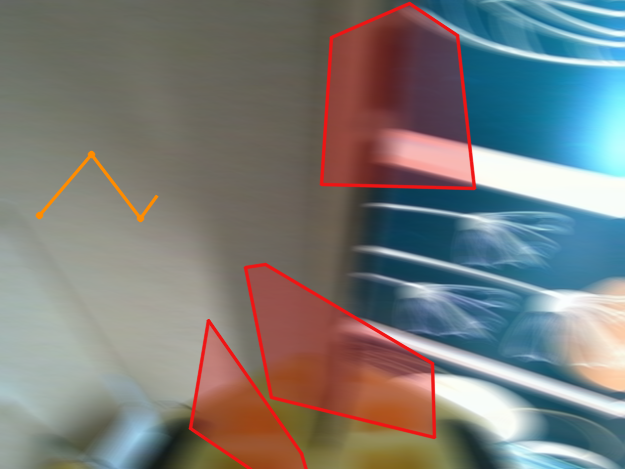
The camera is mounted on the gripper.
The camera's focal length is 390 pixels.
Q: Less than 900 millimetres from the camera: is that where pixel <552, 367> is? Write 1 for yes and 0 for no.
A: 1
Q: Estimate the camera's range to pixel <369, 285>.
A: 584 millimetres.
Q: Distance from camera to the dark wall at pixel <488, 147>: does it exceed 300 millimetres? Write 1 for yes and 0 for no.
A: 1
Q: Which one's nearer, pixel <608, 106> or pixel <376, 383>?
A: Pixel <376, 383>.
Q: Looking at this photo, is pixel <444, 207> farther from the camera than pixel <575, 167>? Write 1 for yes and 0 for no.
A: 1
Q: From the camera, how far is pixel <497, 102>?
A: 354 millimetres.
